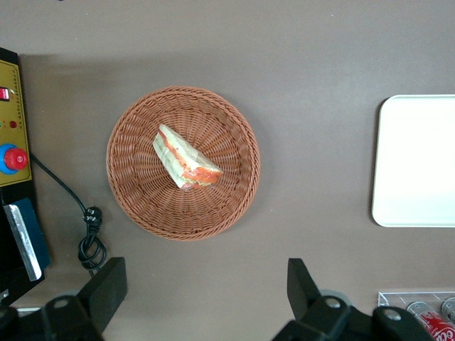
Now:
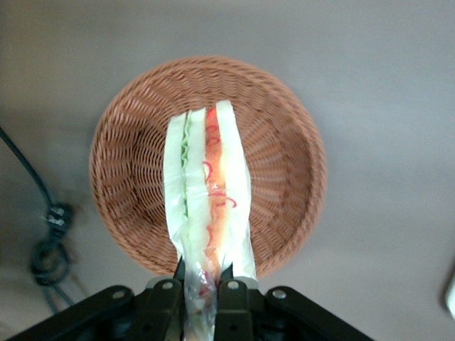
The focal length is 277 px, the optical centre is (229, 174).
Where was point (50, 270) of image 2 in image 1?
[93, 257]
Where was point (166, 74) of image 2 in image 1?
[143, 104]
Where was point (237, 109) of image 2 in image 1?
[193, 116]
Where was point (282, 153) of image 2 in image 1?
[229, 137]
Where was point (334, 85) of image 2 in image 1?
[253, 86]
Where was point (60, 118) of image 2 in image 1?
[81, 150]
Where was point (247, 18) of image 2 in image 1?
[187, 58]
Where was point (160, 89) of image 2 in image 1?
[142, 115]
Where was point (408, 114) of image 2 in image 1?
[306, 93]
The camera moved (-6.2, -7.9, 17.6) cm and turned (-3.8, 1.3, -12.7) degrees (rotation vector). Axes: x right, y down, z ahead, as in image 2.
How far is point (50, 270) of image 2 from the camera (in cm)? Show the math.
Match in image 1: (93, 257)
Lens distortion: small
Corrected for the turn = (93, 257) rotated by (3.8, -1.3, 12.7) degrees = (74, 206)
Disparity in y = 206 − 270 = -64 px
Pixels from centre = 206 − 174 = 32 px
Depth = (focal length × move down − pixels from centre × move ahead) / disparity = (277 × (-7.9) − 32 × 17.6) / (-64) = (-2188.3 − 563.2) / (-64) = -2751.5 / (-64) = 43.0 cm
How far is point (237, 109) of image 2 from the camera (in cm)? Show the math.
Match in image 1: (193, 116)
Lens distortion: small
Corrected for the turn = (193, 116) rotated by (3.8, -1.3, 12.7) degrees = (202, 89)
Disparity in x = 202 − 237 = -35 px
Pixels from centre = 202 − 229 = -27 px
Depth = (focal length × move right − pixels from centre × move ahead) / disparity = (277 × (-6.2) − (-27) × 17.6) / (-35) = (-1717.4 − (-475.2)) / (-35) = -1242.2 / (-35) = 35.5 cm
